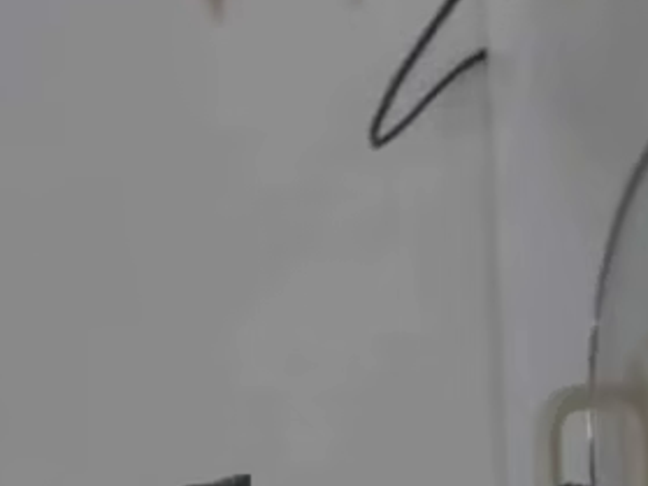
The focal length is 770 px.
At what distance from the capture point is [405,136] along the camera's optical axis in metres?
0.669

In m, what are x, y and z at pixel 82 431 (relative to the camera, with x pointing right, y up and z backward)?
(-0.206, -0.161, -0.653)

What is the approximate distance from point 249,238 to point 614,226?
367 millimetres

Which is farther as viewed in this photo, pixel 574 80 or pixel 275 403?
pixel 275 403

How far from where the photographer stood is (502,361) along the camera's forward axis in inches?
24.80

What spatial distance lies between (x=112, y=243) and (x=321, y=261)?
0.591 feet

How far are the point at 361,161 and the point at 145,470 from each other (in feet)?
1.057

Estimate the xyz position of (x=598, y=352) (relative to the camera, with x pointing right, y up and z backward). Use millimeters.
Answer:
(139, -55, -377)

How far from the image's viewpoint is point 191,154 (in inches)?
26.46

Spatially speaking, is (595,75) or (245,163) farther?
(245,163)

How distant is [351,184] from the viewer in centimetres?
66.6

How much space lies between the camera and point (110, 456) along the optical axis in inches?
25.54

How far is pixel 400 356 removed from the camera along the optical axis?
645 millimetres

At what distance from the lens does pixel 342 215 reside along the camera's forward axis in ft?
2.174

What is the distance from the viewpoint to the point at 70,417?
0.655m

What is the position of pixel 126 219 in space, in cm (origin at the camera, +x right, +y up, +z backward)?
(-16.8, 1.8, -67.0)

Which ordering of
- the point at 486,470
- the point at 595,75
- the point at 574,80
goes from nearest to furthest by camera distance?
the point at 595,75 → the point at 574,80 → the point at 486,470

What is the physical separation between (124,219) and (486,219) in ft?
1.021

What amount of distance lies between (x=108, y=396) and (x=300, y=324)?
176 mm

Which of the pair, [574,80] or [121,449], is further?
[121,449]

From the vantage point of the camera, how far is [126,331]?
0.660 metres

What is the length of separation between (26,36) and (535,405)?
0.512 meters

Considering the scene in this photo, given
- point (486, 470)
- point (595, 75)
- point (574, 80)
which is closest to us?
point (595, 75)
